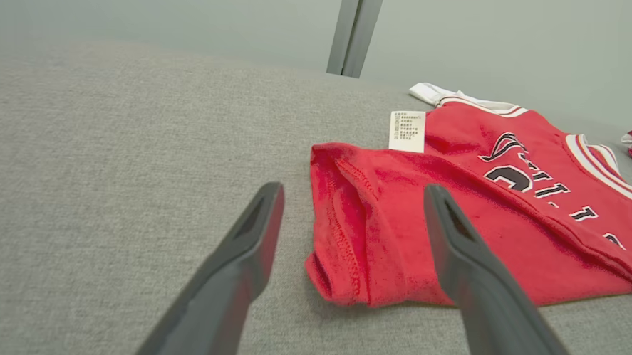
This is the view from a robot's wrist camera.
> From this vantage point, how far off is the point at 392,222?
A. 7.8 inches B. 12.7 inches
A.
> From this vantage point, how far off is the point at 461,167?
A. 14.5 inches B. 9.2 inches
B.
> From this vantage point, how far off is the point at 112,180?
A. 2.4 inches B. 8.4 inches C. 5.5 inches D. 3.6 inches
B.
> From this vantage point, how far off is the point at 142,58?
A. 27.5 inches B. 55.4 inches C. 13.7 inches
C.
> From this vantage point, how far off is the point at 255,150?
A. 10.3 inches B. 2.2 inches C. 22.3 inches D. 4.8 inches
A.
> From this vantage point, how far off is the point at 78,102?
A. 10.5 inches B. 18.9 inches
A.
